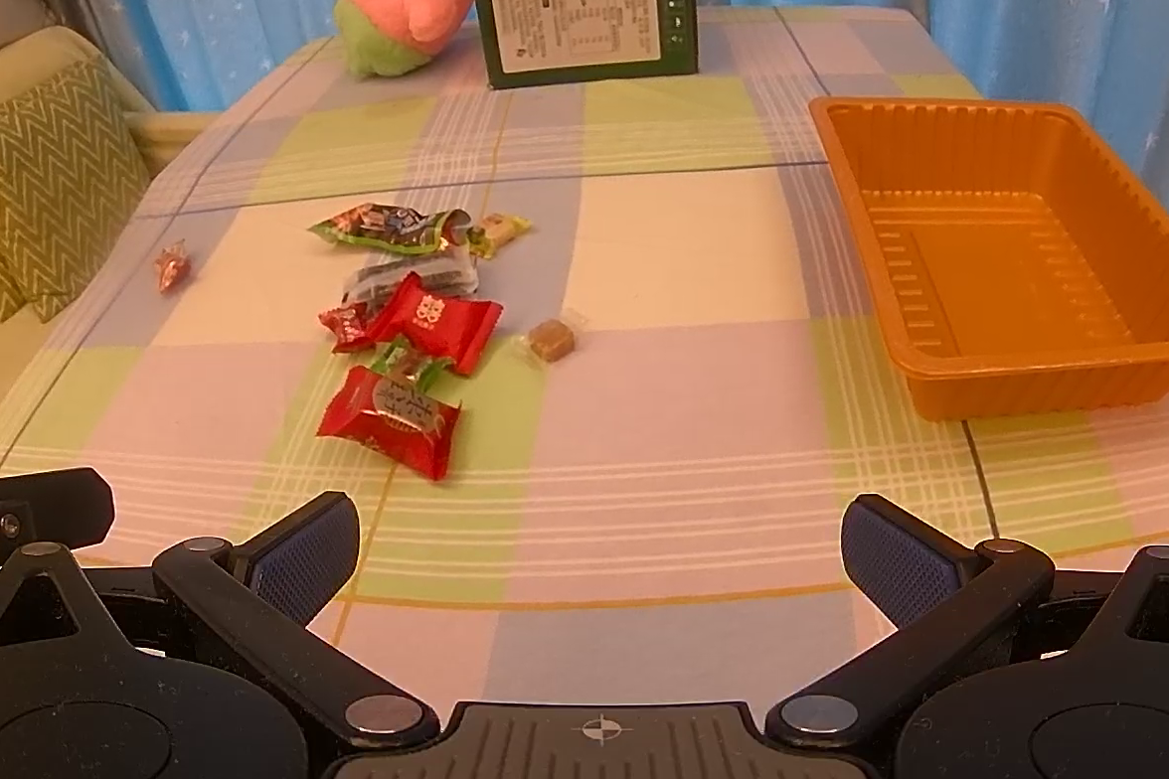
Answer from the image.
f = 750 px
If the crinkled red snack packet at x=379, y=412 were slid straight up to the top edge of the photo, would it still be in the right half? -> no
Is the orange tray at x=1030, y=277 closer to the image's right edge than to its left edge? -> yes
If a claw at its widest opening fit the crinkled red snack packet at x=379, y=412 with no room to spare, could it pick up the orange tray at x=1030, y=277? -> no
